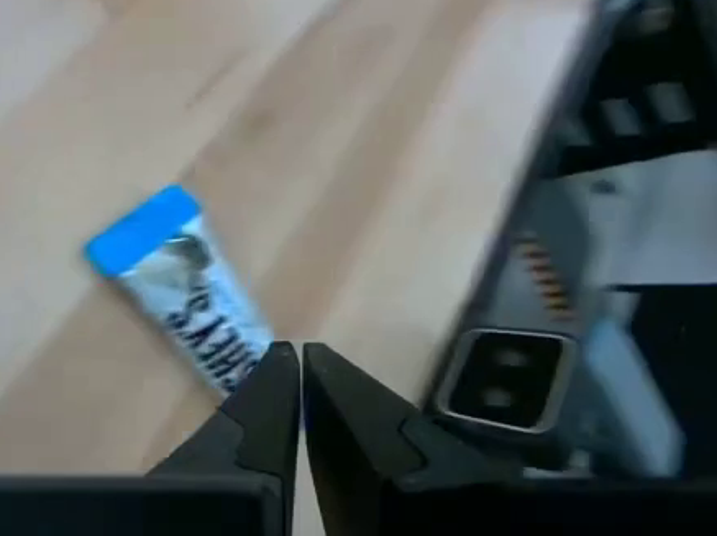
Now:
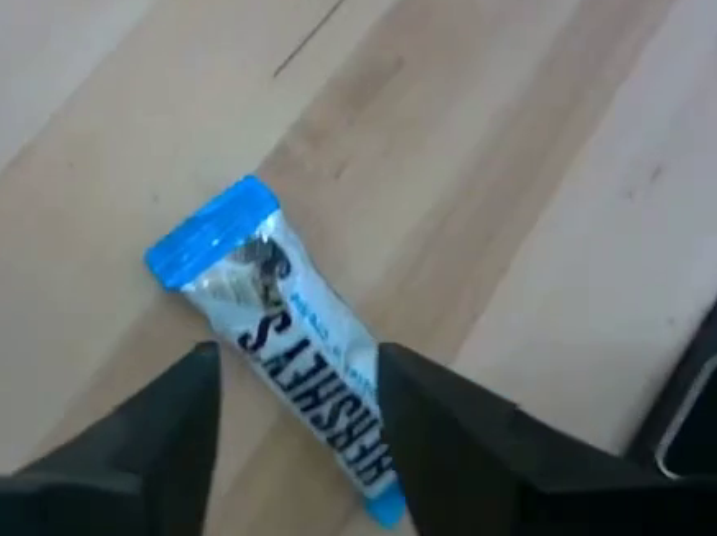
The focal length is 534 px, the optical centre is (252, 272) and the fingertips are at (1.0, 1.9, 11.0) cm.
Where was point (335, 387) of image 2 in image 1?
[242, 354]
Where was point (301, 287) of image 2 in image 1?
[217, 276]
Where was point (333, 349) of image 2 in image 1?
[242, 325]
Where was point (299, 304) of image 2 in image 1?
[215, 289]
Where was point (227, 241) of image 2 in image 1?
[159, 237]
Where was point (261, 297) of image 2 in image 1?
[188, 284]
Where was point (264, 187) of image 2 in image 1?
[187, 196]
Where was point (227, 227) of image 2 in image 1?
[158, 226]
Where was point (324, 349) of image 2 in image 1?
[235, 325]
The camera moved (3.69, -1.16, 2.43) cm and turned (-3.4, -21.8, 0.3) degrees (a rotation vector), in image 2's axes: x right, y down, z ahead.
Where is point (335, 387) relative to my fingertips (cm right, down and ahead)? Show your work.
In image 1: (242, 354)
Lens distortion: small
Corrected for the turn = (242, 354) rotated by (3.4, 21.8, -0.3) degrees = (454, 325)
Shift in x = 454 − 335 = 119 px
Pixels from centre = 454 − 252 = 202 px
Depth = (focal length × move right − pixels from centre × move ahead) ÷ shift = (534 × 3.69 − 202 × 2.43) ÷ 119 = (1970.46 − 490.86) ÷ 119 = 1479.6 ÷ 119 = 12.4 cm
Right of the camera = (x − centre x) × depth ÷ focal length = (335 − 252) × 12.4 ÷ 534 = 1.9 cm
Down from the camera = (y − centre y) × depth ÷ focal length = (387 − 272) × 12.4 ÷ 534 = 2.7 cm
From the fingertips = (right, down, depth) − fingertips = (1.9, 2.7, 12.4) − (1.0, 1.9, 11.0) = (0.9, 0.8, 1.4) cm
Between the fingers? maybe
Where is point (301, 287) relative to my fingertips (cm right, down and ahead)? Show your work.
In image 1: (217, 276)
Lens distortion: small
Corrected for the turn = (217, 276) rotated by (3.4, 21.8, -0.3) degrees = (426, 243)
Shift in x = 426 − 301 = 125 px
Pixels from centre = 426 − 252 = 174 px
Depth = (focal length × move right − pixels from centre × move ahead) ÷ shift = (534 × 3.69 − 174 × 2.43) ÷ 125 = (1970.46 − 422.82) ÷ 125 = 1547.64 ÷ 125 = 12.4 cm
Right of the camera = (x − centre x) × depth ÷ focal length = (301 − 252) × 12.4 ÷ 534 = 1.1 cm
Down from the camera = (y − centre y) × depth ÷ focal length = (287 − 272) × 12.4 ÷ 534 = 0.3 cm
From the fingertips = (right, down, depth) − fingertips = (1.1, 0.3, 12.4) − (1.0, 1.9, 11.0) = (0.1, -1.6, 1.4) cm
Between the fingers? no
